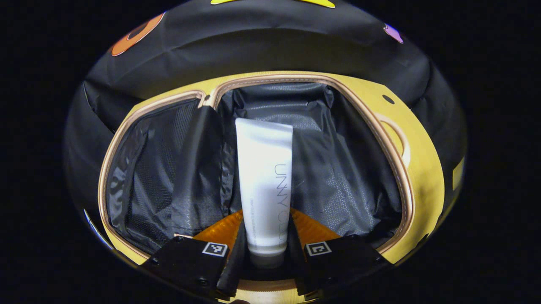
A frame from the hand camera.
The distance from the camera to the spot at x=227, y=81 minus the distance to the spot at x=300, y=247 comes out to 12.0 cm.
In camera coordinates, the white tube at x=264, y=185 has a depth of 9.2 cm.
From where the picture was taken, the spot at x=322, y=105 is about 22.3 cm away.
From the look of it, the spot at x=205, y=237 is 7.4 cm from the camera.
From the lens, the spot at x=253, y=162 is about 9.1 cm away.
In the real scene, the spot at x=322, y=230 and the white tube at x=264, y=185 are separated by 6.6 cm, point to point.
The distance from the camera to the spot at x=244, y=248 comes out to 8.0 cm.
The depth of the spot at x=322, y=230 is 8.7 cm.
